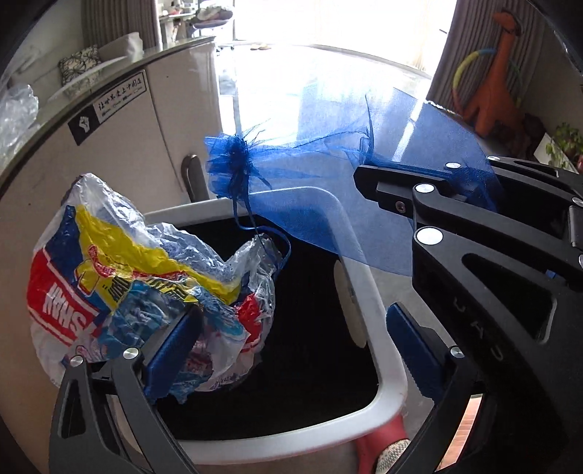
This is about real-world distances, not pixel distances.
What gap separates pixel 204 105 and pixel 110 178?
0.728 feet

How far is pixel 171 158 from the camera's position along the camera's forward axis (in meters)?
0.278

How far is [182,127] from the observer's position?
0.916 ft

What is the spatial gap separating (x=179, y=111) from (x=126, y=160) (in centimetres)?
11.7

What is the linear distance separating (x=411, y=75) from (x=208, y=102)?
3.032 meters

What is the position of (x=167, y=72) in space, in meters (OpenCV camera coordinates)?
(-0.155, -0.208, 0.195)

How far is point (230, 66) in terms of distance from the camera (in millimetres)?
1492

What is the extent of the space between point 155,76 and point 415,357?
33.5 centimetres

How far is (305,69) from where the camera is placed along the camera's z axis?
1391 mm

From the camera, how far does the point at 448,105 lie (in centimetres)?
126.8

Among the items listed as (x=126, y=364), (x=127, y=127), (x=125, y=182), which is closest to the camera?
(x=126, y=364)

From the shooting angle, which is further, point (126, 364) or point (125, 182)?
point (125, 182)

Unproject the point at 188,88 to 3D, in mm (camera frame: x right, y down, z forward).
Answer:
(-151, -220, 257)

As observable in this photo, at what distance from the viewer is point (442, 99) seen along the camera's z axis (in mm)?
1260

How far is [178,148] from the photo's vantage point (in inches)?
11.33

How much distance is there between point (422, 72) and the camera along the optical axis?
2.150m

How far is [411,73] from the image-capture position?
83.89 inches

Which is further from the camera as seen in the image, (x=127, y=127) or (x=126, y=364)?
(x=127, y=127)

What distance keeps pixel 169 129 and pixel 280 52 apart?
244.7cm

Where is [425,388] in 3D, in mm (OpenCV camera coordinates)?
(50, 56, 59)

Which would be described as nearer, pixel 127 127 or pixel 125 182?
pixel 127 127

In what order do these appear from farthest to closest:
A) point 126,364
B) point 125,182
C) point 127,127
1. point 125,182
2. point 127,127
3. point 126,364

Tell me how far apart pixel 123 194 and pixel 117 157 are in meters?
0.044
